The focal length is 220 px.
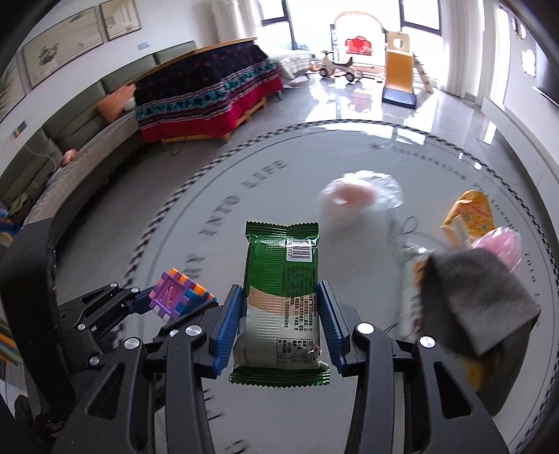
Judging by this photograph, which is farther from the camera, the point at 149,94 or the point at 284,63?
the point at 284,63

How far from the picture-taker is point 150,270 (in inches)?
10.47

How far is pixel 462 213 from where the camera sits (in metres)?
0.209

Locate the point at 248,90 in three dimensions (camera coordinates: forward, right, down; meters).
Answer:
(1.301, -0.233, -1.052)

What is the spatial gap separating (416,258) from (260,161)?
0.303 meters

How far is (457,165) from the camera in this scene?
307mm

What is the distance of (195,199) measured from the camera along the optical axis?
1.117 feet

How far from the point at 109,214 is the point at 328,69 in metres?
2.833

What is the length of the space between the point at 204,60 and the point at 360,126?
1061mm

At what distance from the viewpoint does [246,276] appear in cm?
12.6

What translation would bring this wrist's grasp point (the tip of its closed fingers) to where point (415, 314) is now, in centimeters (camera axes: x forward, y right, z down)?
(3.2, 12.6, 3.8)

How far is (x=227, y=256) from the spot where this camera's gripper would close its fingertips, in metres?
0.150

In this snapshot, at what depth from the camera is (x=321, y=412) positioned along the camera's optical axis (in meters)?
0.143

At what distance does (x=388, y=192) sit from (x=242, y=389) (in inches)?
11.02

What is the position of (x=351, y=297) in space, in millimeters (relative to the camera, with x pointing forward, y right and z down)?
(208, 74, 65)

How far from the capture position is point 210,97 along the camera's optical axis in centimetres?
101.4

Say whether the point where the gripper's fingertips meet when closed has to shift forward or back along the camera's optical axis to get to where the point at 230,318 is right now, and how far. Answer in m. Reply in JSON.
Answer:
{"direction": "back", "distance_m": 0.037}

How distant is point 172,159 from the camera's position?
1362mm

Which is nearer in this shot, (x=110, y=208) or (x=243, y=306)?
(x=243, y=306)

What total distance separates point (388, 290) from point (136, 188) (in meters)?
1.563

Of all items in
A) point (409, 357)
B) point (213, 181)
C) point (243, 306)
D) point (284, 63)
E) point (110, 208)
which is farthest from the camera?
point (284, 63)

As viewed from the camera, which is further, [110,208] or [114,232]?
[110,208]

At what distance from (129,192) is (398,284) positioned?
5.274 feet

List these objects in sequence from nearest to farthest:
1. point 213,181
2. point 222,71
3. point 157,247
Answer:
1. point 157,247
2. point 213,181
3. point 222,71

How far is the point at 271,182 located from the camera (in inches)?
13.17

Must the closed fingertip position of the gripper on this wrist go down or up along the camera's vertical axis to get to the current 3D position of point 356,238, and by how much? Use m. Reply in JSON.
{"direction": "up", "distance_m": 0.033}

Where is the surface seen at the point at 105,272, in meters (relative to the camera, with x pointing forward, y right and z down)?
(0.842, -0.922, 0.196)
